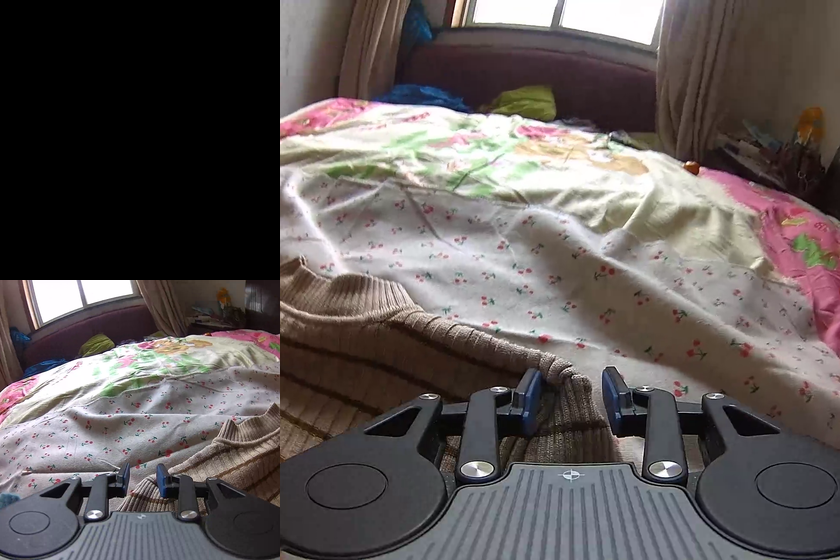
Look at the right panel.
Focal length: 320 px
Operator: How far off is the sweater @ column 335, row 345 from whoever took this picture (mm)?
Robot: 161 millimetres
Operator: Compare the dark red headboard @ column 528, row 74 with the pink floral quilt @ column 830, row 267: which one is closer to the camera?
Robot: the pink floral quilt
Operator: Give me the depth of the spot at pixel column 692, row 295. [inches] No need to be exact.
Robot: 12 inches
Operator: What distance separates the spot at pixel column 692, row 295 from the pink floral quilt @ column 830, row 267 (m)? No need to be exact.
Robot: 0.34 metres
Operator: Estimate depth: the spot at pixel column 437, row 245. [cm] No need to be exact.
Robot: 31 centimetres
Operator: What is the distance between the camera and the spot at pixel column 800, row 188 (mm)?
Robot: 904 millimetres
